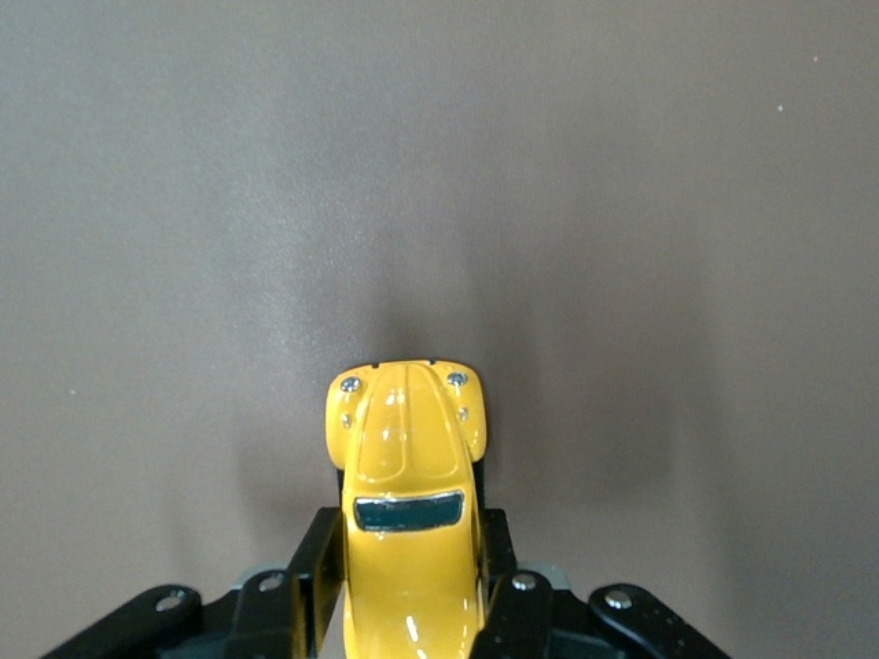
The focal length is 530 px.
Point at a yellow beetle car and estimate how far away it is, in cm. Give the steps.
Position in the image: (404, 419)
Endpoints: (342, 510), (478, 510)
Span in pixels = 478 − 342 = 136 px
Actual span ≈ 3.7 cm
Depth = focal length × actual span / span in pixels = 530 × 3.7 / 136 = 14.4 cm
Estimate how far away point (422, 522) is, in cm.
14.0
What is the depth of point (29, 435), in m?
0.17
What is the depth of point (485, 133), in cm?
16.8
